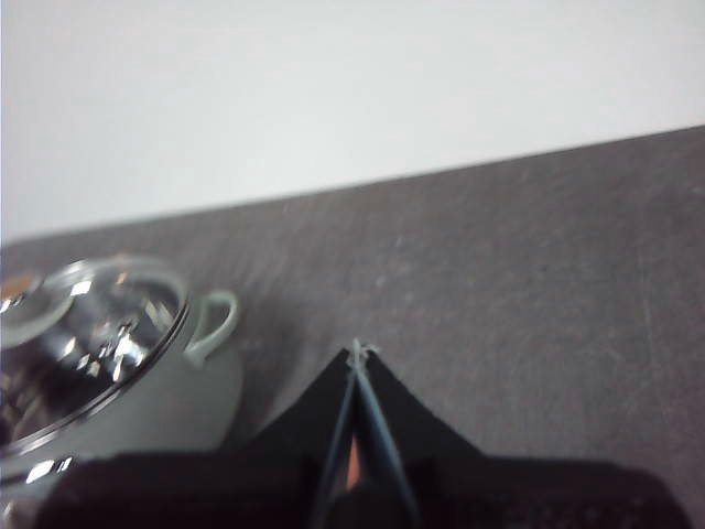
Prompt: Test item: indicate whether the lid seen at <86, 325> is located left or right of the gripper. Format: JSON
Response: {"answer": "left"}

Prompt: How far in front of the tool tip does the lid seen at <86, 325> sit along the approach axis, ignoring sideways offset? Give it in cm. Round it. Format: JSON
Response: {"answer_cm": 32}

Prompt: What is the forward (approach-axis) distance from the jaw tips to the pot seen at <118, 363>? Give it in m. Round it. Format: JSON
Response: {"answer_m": 0.32}

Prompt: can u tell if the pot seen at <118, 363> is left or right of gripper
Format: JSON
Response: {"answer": "left"}

